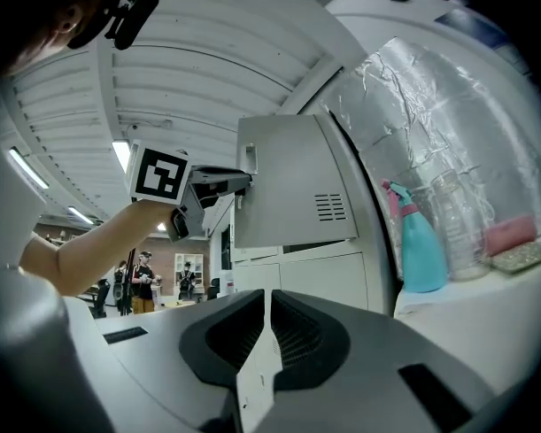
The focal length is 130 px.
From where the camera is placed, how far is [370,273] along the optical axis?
0.692ft

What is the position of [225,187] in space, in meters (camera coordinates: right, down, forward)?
(-0.075, -0.049, 0.214)

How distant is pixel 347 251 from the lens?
26.1 cm

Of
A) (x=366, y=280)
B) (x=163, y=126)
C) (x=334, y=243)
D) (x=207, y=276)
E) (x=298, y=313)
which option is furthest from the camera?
(x=207, y=276)

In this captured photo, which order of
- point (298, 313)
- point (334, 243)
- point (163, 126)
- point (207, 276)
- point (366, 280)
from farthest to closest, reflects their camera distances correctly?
point (207, 276)
point (163, 126)
point (334, 243)
point (366, 280)
point (298, 313)

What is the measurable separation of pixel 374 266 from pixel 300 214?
0.176 meters

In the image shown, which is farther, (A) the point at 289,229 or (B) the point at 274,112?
(B) the point at 274,112

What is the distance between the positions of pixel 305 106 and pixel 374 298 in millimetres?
1560

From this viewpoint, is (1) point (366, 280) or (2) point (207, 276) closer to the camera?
(1) point (366, 280)

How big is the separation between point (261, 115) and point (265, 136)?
1393mm

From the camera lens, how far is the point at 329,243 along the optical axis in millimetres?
310

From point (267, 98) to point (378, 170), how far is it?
57.73 inches

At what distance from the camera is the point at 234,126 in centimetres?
142.8

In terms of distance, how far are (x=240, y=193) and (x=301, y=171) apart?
0.145 m

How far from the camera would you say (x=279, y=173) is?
28.7 cm

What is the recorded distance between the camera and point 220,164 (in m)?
1.982

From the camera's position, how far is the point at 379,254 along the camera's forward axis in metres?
0.211

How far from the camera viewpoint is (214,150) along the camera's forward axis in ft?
5.649

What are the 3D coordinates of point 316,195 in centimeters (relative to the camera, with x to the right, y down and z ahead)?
(9.6, -4.5, 27.2)

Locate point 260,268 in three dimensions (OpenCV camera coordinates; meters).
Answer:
(-0.043, 0.233, 0.570)

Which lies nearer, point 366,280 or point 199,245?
point 366,280

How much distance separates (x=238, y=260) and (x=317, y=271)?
608 millimetres

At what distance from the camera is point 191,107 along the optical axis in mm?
1104
